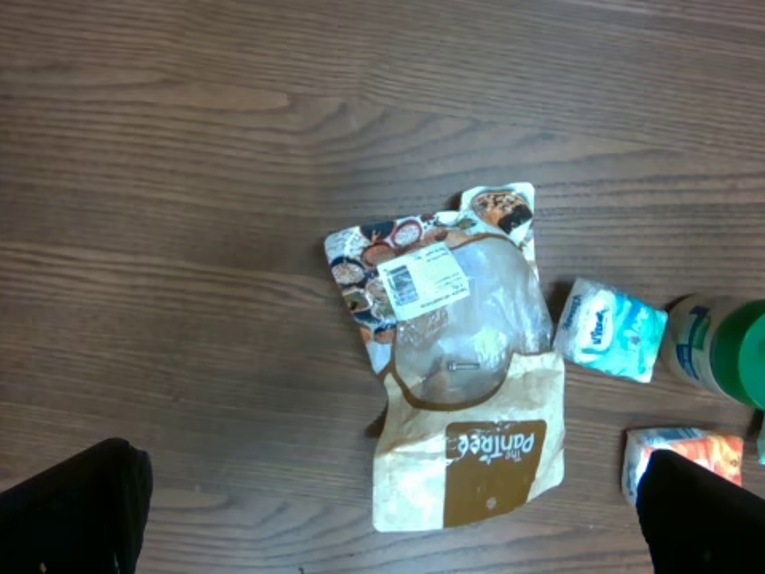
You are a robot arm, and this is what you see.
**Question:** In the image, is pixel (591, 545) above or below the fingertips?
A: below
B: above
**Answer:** A: below

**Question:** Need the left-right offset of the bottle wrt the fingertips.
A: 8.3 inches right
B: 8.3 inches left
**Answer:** A: 8.3 inches right

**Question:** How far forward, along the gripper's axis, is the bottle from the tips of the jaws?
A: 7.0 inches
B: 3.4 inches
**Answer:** A: 7.0 inches

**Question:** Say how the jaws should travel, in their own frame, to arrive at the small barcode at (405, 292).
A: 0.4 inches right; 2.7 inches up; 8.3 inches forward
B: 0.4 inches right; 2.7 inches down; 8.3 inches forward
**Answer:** B: 0.4 inches right; 2.7 inches down; 8.3 inches forward

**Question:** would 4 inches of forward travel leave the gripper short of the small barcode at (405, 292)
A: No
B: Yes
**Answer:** B: Yes

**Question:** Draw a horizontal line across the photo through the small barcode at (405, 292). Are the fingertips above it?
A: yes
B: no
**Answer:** B: no

